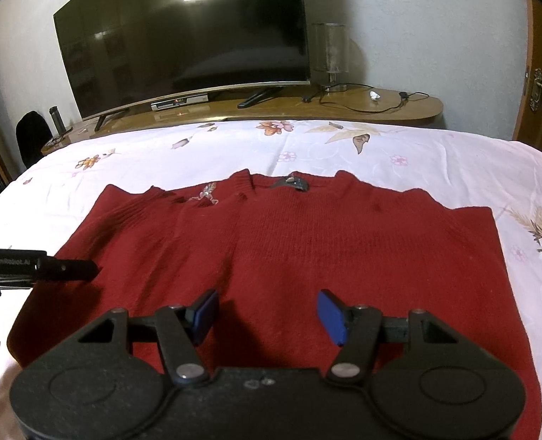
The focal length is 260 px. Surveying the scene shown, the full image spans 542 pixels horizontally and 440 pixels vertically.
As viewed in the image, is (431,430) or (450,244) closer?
(431,430)

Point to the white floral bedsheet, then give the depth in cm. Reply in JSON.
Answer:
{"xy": [382, 156], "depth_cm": 34.4}

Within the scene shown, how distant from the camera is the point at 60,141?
1.179m

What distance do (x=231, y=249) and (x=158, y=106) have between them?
1.053 metres

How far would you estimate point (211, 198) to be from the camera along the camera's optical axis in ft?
0.980

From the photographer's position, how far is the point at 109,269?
0.200m

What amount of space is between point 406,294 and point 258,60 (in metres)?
0.886

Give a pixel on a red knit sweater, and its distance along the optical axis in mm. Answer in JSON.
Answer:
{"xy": [329, 248], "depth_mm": 200}

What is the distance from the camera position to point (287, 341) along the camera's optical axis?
0.134m

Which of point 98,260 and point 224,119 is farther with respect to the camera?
point 224,119

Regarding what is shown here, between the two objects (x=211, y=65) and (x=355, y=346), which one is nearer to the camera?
(x=355, y=346)

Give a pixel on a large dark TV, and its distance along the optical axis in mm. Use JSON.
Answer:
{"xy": [184, 53], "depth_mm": 819}

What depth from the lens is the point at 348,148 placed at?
36.6 centimetres

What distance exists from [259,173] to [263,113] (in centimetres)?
51.5

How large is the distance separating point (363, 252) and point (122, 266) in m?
0.200

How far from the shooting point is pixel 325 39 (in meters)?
0.780

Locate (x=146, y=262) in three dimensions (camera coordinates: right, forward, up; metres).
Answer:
(-0.105, 0.203, -0.035)

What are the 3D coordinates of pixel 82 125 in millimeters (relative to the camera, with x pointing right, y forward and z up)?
(-1153, 1242, 598)

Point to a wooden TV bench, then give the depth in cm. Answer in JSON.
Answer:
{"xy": [355, 100], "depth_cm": 80.6}

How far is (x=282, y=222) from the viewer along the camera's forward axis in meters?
0.226

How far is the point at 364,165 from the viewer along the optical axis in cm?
33.1
